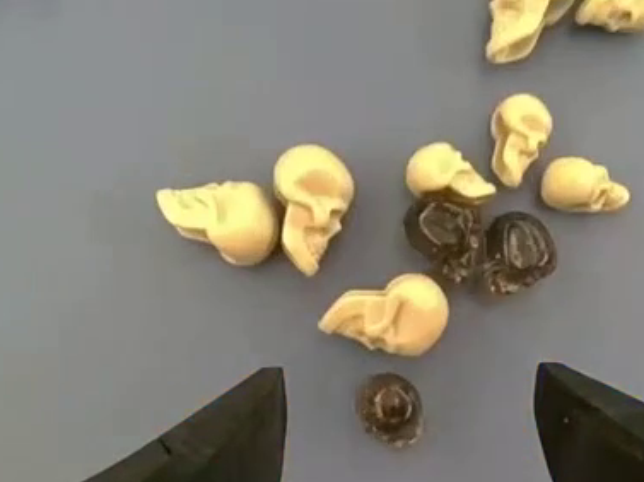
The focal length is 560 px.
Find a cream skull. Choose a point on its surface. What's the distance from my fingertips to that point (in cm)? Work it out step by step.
Where the fingertips would meet: at (410, 399), depth ≈ 10.9 cm
Cream skull: at (315, 185), depth ≈ 14.6 cm
Forward = object depth - fingertip depth = 14.6 - 10.9 = 3.7 cm
Right of the fingertips ≈ -2.2 cm
Down from the fingertips ≈ -5.0 cm
Distance = √(forward² + right² + down²) = √(3.7² + (-2.2)² + (-5.0)²) = 6.6 cm
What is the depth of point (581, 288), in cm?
16.1
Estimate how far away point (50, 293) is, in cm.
16.2
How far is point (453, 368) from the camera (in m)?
0.161
